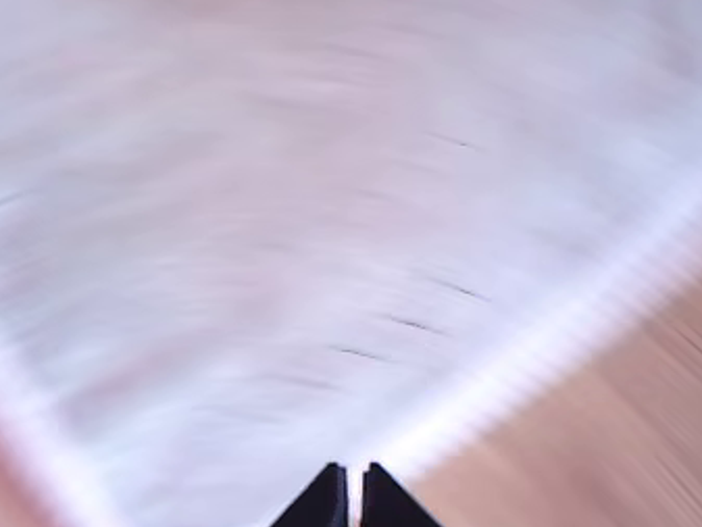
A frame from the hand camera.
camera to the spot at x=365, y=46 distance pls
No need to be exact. 307mm
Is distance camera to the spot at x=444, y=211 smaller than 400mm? yes
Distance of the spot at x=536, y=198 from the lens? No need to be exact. 288mm
